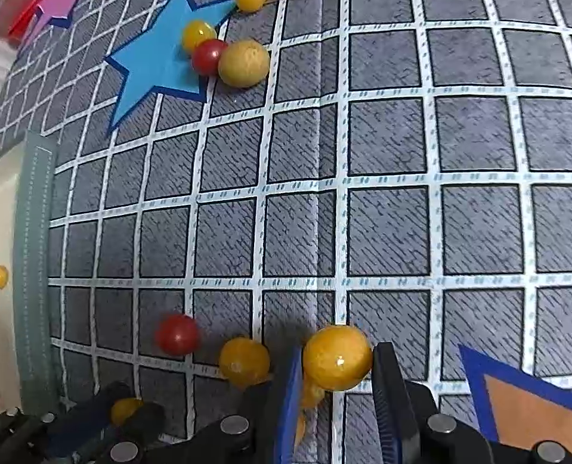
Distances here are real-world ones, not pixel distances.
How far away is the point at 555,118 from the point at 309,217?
0.122 metres

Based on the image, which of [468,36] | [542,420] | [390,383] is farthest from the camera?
[468,36]

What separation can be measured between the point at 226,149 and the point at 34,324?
18.4 centimetres

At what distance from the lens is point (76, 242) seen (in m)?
0.224

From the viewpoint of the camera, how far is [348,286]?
14.9cm

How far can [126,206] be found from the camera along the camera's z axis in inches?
8.18

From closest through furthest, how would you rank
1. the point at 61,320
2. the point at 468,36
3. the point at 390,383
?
the point at 390,383 → the point at 468,36 → the point at 61,320

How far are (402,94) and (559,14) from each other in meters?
0.108

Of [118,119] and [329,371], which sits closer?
[329,371]

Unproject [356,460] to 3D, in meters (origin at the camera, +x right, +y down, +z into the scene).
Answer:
(0.028, 0.098, 0.134)

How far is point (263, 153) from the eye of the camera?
0.176m

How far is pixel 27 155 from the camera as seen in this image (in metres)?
0.224

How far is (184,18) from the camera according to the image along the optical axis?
0.225m

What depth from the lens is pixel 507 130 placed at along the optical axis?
0.440 feet

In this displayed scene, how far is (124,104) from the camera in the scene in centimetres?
22.9

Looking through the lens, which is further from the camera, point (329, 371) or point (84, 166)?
point (84, 166)

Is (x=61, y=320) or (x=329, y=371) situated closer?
(x=329, y=371)

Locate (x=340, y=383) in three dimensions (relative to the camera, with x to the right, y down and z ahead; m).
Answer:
(0.016, 0.046, 0.104)

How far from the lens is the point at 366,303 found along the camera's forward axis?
145 mm

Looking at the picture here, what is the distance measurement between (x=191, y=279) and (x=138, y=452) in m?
0.120

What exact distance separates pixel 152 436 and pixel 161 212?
0.116 m

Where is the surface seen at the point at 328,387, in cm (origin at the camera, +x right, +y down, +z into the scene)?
(1.3, 4.8, 10.6)
